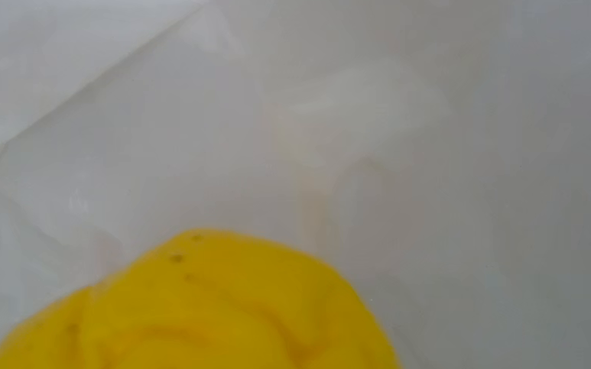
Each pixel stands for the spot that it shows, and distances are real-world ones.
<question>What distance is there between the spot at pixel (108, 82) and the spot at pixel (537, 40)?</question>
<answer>5.5 inches.</answer>
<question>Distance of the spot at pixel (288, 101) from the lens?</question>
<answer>6.6 inches.</answer>
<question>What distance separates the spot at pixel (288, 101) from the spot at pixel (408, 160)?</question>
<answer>1.6 inches.</answer>
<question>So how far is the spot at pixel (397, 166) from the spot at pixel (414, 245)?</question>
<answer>0.9 inches.</answer>
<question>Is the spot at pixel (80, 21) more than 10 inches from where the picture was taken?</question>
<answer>No.</answer>
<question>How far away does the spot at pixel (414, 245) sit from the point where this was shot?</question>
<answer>6.0 inches.</answer>
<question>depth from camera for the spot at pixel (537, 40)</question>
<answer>7.4 inches.</answer>
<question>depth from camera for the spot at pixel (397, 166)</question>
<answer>6.4 inches.</answer>
